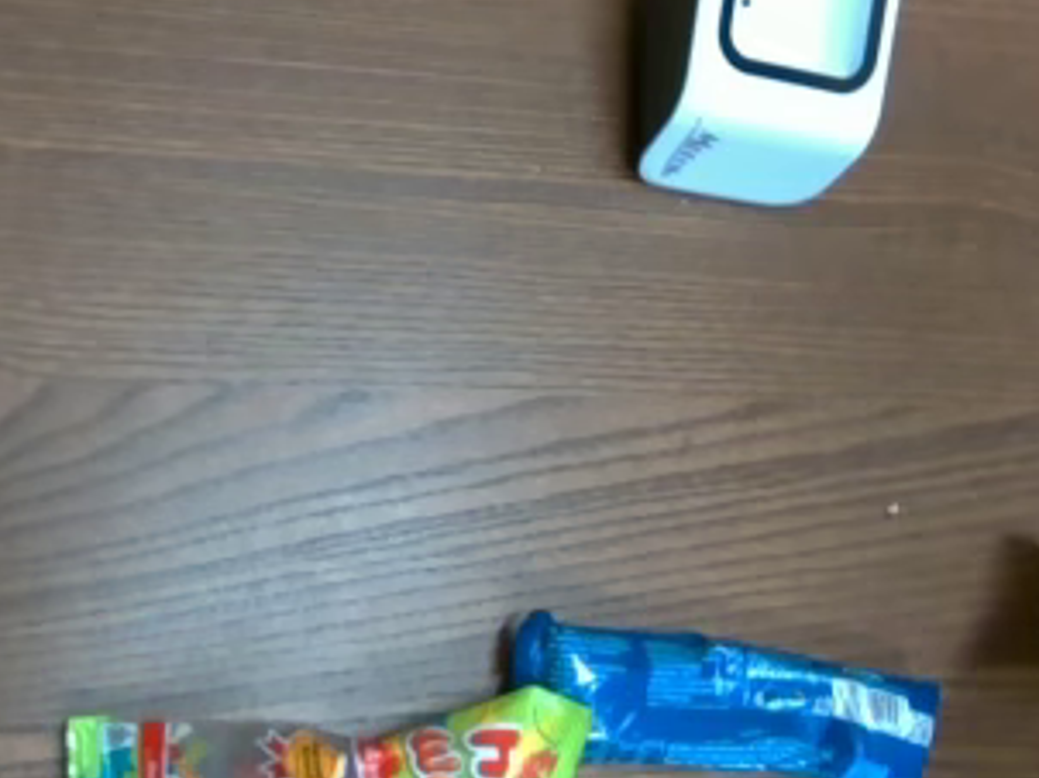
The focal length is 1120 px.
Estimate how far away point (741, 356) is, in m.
0.490
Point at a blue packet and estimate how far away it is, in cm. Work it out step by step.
Pixel: (713, 703)
Edge pixels: (710, 771), (732, 645)
Apparent size = sqrt((732 - 710)**2 + (771 - 645)**2) = 128 px
Real size ~ 4.8 cm
Depth = focal length * real size / apparent size = 1120 * 4.8 / 128 = 42.0 cm
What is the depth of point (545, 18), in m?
0.493
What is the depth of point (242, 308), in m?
0.431
